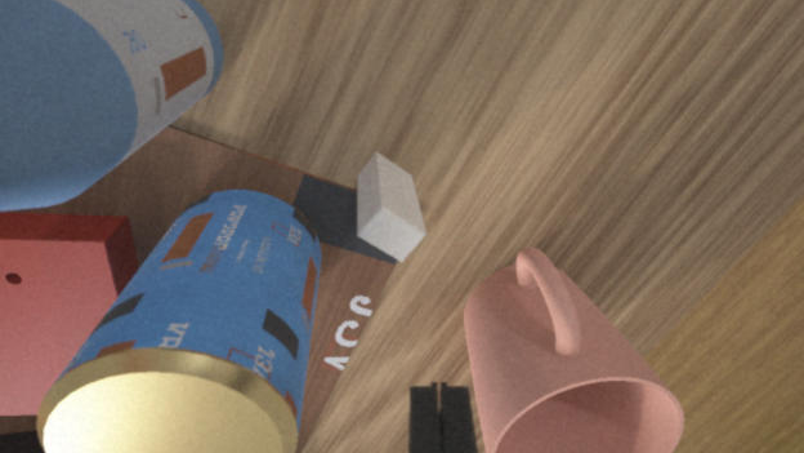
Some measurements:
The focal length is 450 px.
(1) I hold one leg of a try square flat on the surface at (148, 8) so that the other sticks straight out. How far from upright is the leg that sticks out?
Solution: 90°
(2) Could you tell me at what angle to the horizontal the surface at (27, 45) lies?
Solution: 67°
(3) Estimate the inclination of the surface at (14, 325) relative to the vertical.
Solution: 90°
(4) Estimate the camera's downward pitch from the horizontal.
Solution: 60°
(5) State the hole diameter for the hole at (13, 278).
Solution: 0.6 cm
